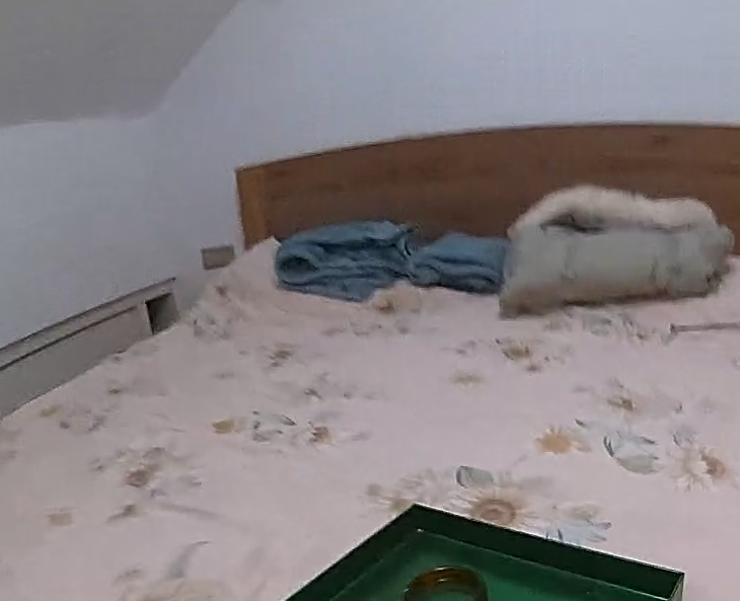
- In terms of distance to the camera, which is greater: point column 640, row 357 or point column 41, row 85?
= point column 41, row 85
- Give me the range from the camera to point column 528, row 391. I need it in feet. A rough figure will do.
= 3
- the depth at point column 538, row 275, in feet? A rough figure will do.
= 5
